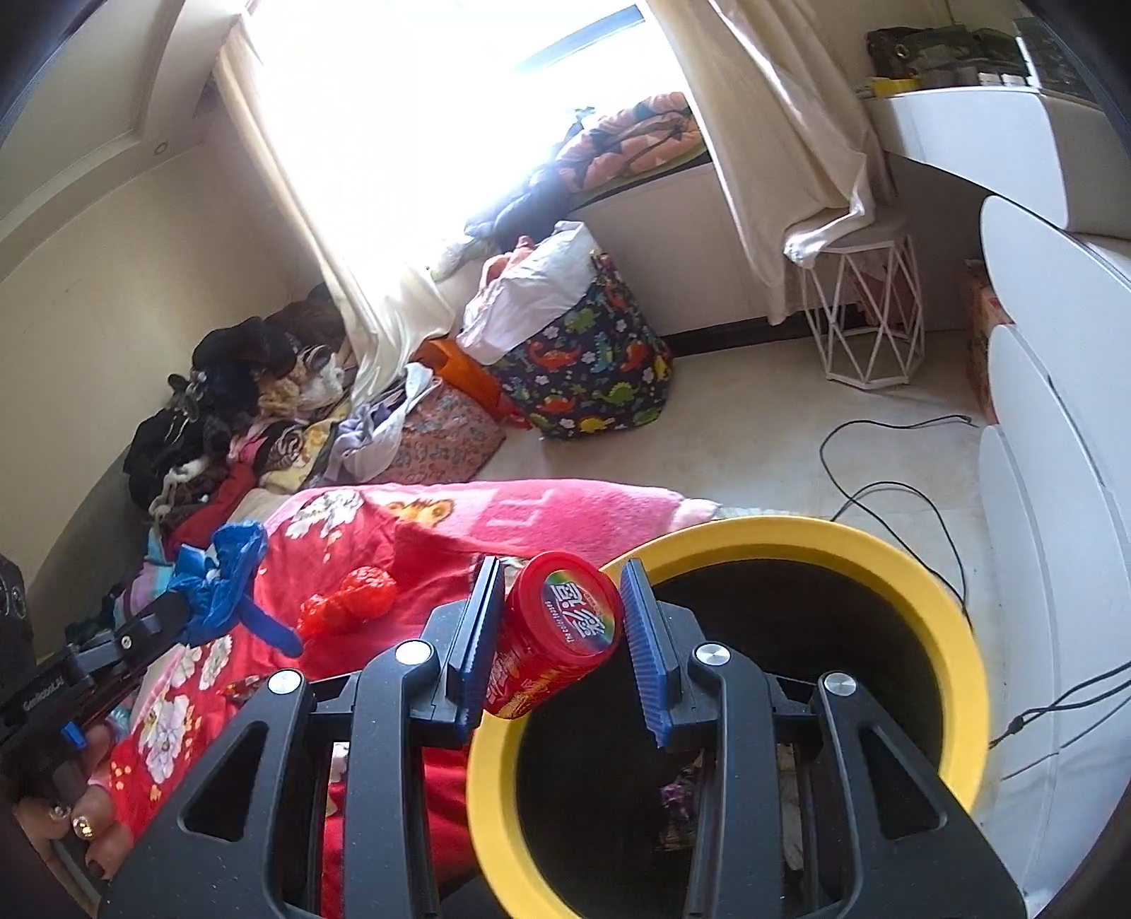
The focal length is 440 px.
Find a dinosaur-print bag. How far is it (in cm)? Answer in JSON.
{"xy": [594, 371], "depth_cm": 121.0}
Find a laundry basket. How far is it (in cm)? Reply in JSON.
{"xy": [811, 598], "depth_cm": 23.1}
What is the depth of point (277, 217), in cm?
178.2
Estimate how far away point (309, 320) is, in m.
1.682
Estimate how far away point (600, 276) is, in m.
1.159
